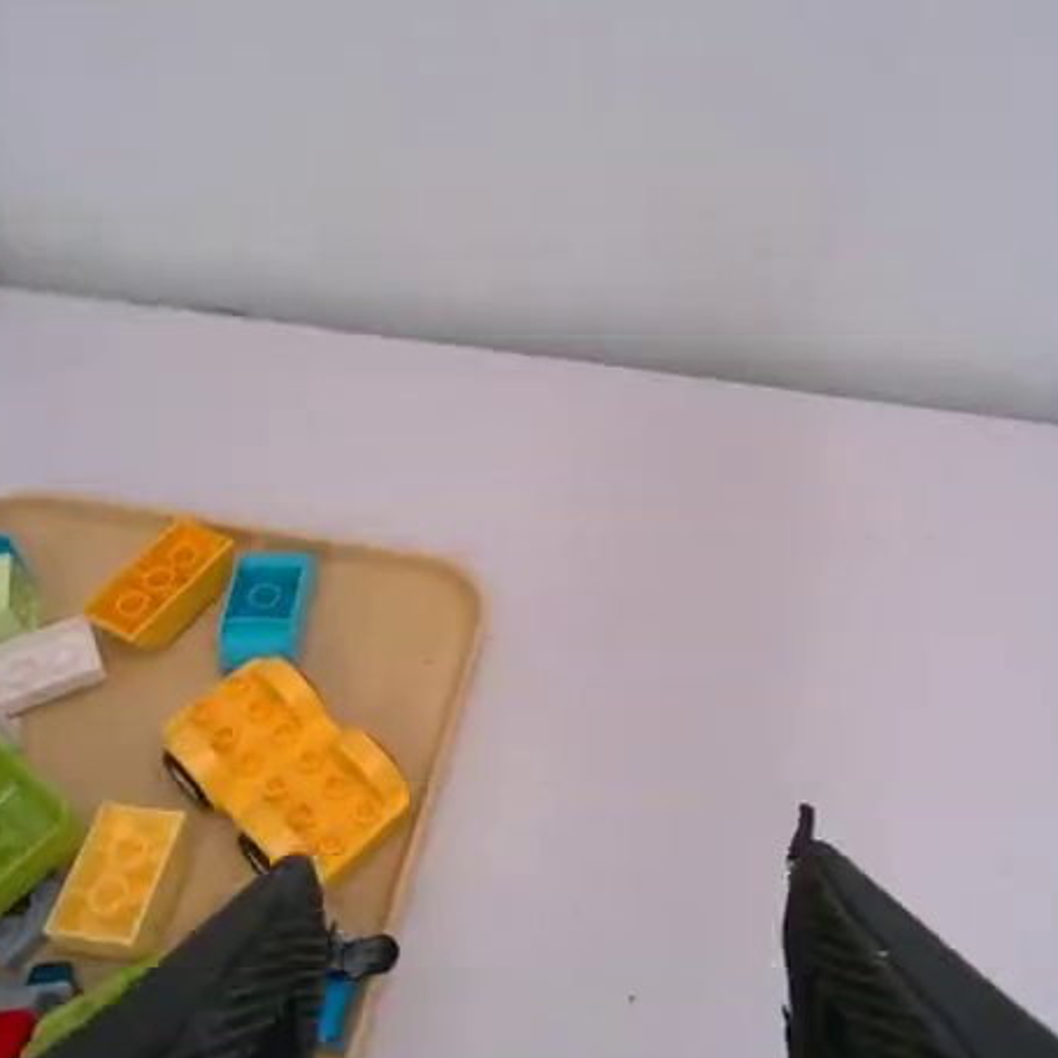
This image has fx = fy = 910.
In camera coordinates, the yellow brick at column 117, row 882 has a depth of 32 cm.
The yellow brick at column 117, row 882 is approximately 4 cm in width.
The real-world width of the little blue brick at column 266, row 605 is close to 4 cm.
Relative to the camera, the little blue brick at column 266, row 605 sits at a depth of 40 cm.
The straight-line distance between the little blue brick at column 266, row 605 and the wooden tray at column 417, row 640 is 7 cm.
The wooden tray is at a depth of 41 cm.
